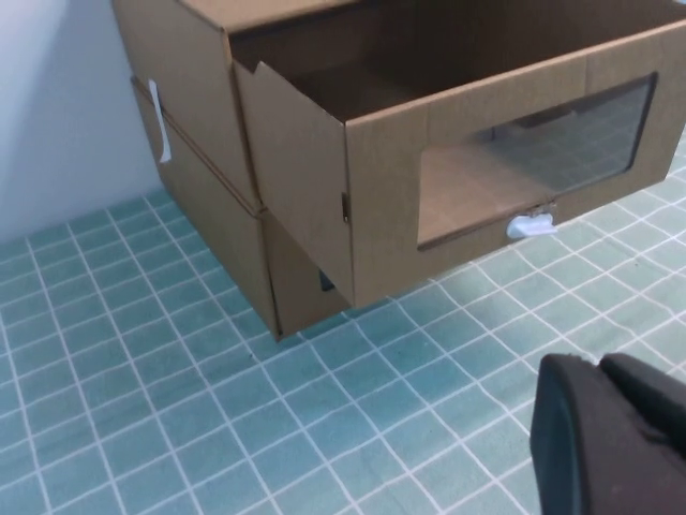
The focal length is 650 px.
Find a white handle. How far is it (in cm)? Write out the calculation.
Pixel: (525, 225)
Endpoints: (507, 229), (552, 222)
Apparent size = √((552 - 507)² + (229 - 222)²) = 46 px
Physical size ≈ 3.3 cm
Distance = focal length × physical size / apparent size = 650 × 3.3 / 46 = 46.6 cm
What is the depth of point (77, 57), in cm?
69.1
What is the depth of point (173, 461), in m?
0.496
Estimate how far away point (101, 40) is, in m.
0.693
